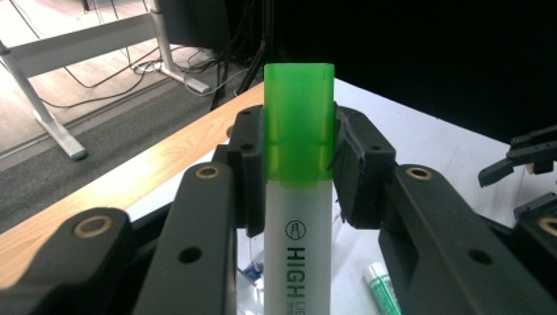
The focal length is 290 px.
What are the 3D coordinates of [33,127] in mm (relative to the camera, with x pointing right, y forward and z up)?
(-1210, 1396, 147)

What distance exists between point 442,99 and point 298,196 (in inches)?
41.14

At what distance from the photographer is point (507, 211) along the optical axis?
15.03 inches

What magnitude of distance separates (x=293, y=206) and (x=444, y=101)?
3.428ft

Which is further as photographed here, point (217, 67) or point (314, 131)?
point (217, 67)

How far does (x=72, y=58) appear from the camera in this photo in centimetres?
137.4

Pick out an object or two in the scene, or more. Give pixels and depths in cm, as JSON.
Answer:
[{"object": "highlighter", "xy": [298, 197], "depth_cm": 9.9}]

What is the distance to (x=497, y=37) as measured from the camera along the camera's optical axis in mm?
788

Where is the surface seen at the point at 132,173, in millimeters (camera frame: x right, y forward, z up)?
(-219, 424, -24)

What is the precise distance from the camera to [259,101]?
1.917 feet

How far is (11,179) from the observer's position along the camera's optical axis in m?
1.174

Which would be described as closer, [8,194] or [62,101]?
[8,194]

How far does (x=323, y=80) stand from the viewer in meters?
0.092

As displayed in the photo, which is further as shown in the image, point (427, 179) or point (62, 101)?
point (62, 101)

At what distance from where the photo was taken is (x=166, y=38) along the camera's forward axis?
5.506 feet

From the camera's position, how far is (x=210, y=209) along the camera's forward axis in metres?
0.063

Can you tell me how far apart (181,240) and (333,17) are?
1.331 metres

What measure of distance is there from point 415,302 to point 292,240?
0.047 m
